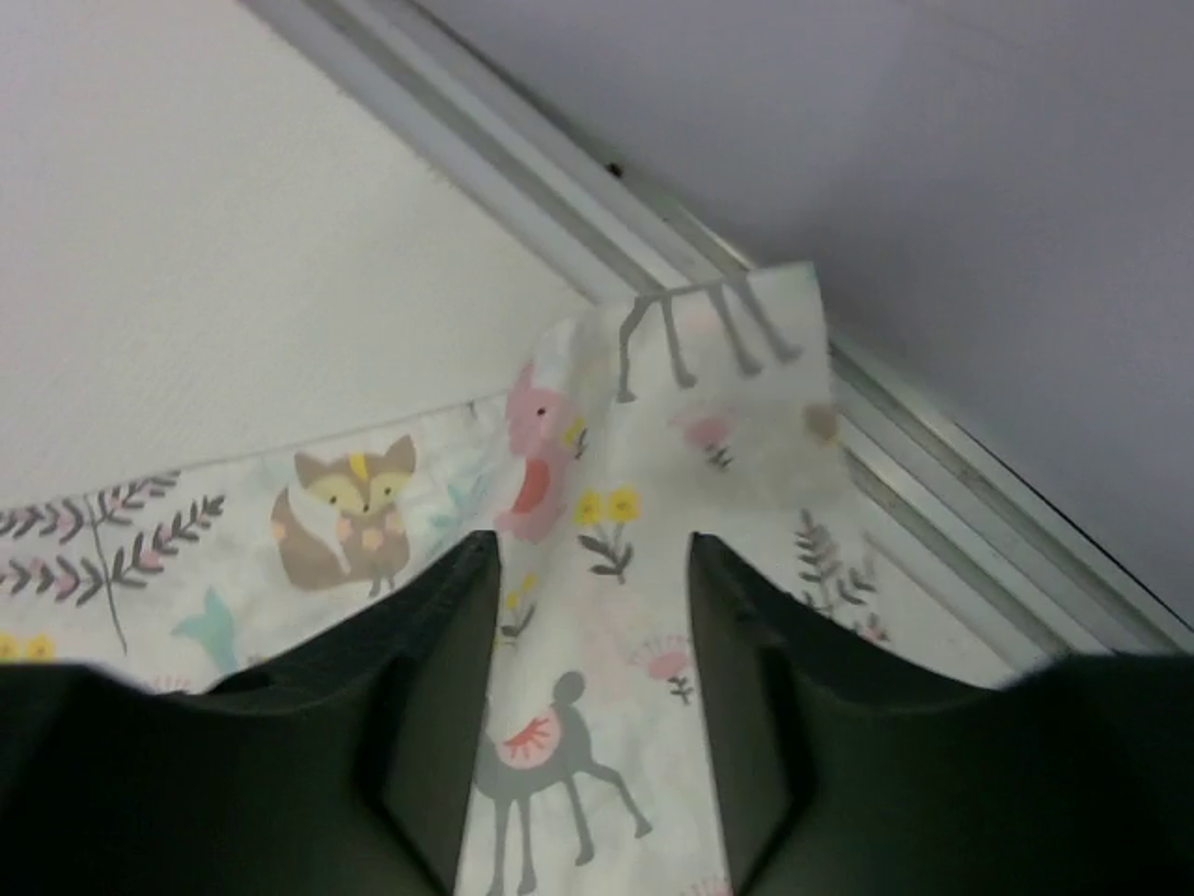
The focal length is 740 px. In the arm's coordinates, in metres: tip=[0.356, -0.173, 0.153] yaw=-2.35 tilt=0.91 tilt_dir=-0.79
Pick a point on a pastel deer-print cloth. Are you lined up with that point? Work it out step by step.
Pastel deer-print cloth: at (661, 419)
Spot straight below the gripper: (592, 517)
Error right in the picture ~ 0.029 m
Error up in the picture ~ 0.039 m
Picture right, in the arm's axes = (cos(yaw), sin(yaw)) = (cos(-2.35), sin(-2.35)) = (-0.703, -0.711)
Picture up, in the arm's axes = (-sin(yaw), cos(yaw)) = (0.711, -0.703)
Move = error right * picture right + error up * picture up = 0.029 * (-0.703, -0.711) + 0.039 * (0.711, -0.703) = (0.007, -0.048) m
Goal = tip + move = (0.356, -0.173) + (0.007, -0.048) = (0.363, -0.221) m
Length of the move = sqrt(0.007**2 + (-0.048)**2) = 0.049 m
Lined up (within 0.02 m)? 0.049 >= 0.02, so no
